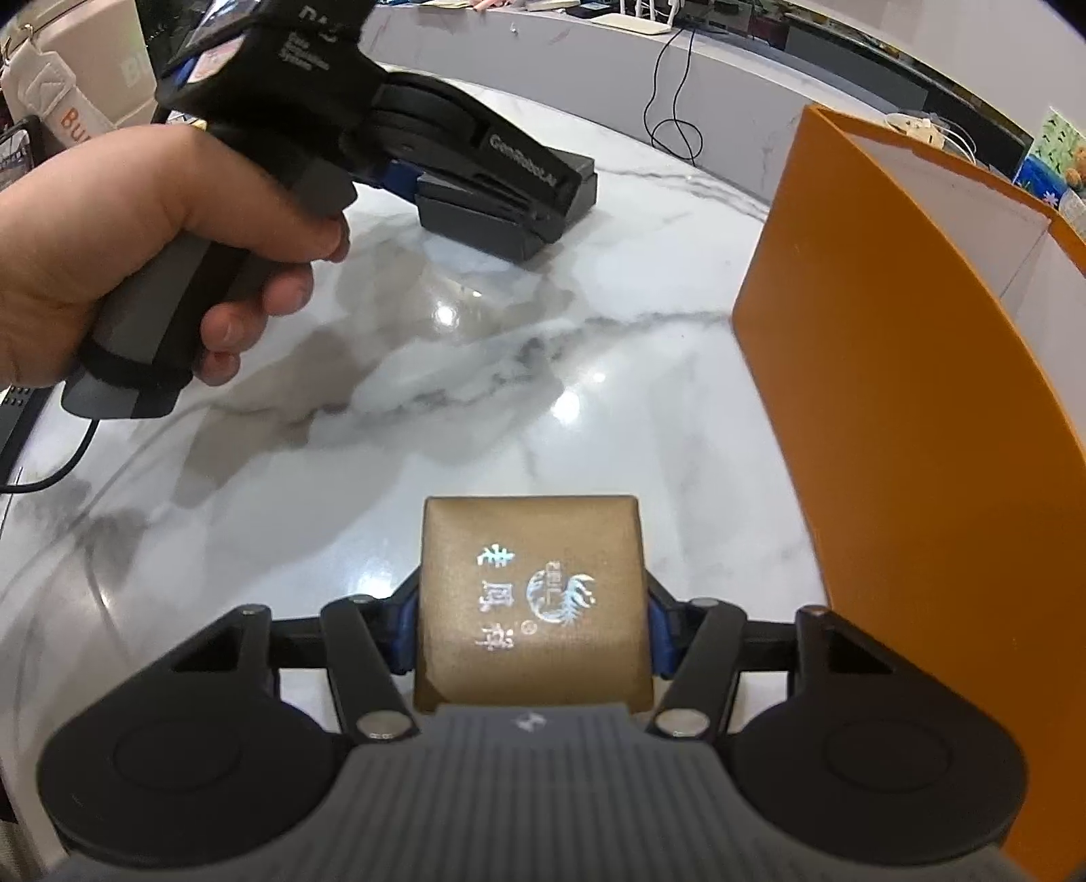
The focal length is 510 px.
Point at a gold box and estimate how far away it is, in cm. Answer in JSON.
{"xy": [533, 598], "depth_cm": 11.0}
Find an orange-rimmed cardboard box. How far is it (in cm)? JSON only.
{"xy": [910, 317], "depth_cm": 10.3}
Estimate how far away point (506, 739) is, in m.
0.054
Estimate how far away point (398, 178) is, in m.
0.228
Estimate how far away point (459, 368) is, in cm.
22.1
